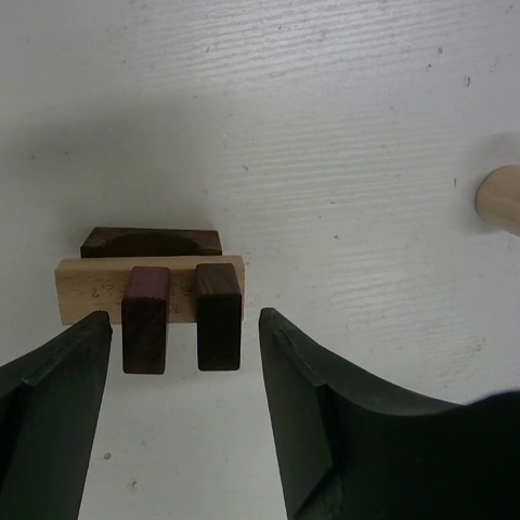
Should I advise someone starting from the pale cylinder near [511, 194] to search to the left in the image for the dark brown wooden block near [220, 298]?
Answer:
Yes
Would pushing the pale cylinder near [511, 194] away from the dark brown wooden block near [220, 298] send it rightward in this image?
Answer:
Yes
